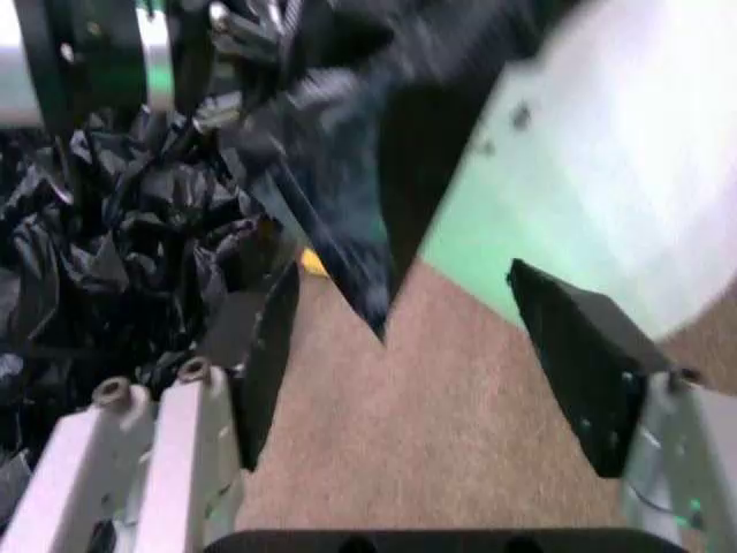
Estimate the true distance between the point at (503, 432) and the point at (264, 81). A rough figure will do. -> around 31 centimetres
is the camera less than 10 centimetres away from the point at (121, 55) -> no
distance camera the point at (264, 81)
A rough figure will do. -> around 23 centimetres
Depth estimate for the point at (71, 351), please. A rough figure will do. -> around 69 centimetres
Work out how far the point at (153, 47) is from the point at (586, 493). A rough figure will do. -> around 38 centimetres
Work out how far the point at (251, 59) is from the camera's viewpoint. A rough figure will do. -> around 23 centimetres
